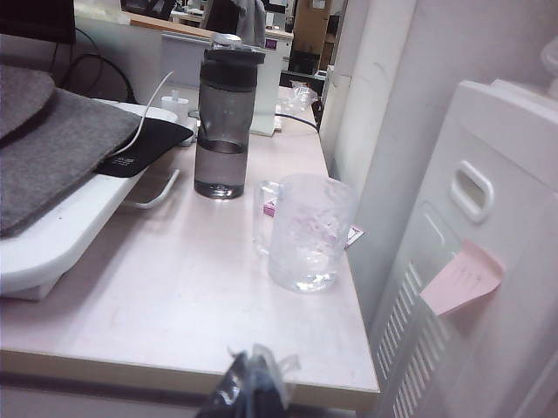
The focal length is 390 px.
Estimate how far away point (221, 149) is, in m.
0.523
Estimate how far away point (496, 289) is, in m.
0.342
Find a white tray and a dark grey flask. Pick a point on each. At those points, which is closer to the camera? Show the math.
White tray: pixel (54, 239), depth ≈ 31.7 cm
Dark grey flask: pixel (224, 122), depth ≈ 50.6 cm
Comparison: 31.7 < 50.6
Closer to the camera: white tray
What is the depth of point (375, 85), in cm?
58.5
